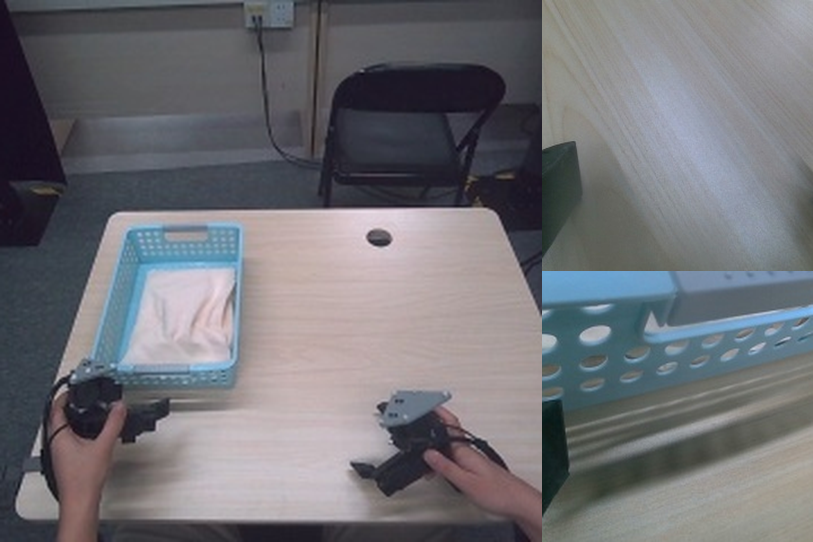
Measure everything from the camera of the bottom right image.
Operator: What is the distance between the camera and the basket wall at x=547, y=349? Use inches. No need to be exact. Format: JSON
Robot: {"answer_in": 3}
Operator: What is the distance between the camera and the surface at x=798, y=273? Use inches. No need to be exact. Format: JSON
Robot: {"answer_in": 3}
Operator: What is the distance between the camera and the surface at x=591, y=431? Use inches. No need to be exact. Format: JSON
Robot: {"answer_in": 5}
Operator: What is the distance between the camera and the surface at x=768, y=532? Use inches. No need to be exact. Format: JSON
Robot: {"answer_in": 5}
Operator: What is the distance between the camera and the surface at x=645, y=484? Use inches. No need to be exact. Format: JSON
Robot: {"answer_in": 5}
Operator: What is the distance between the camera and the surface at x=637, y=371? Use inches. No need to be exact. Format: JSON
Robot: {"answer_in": 5}
